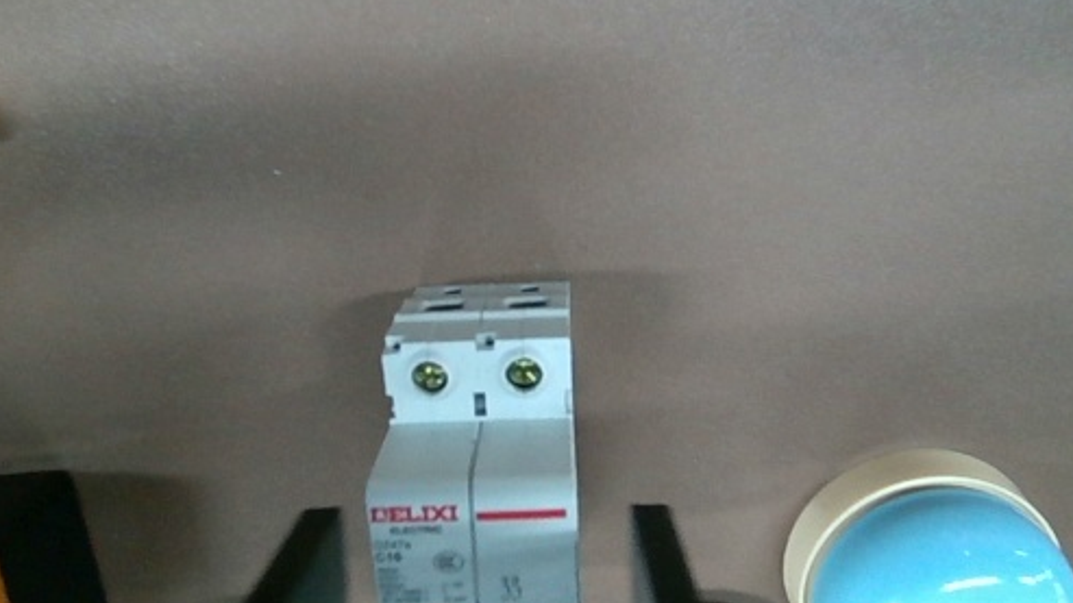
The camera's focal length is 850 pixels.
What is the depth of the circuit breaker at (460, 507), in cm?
14.5
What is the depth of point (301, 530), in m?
0.147
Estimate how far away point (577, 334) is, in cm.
20.1
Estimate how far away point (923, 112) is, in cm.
18.6
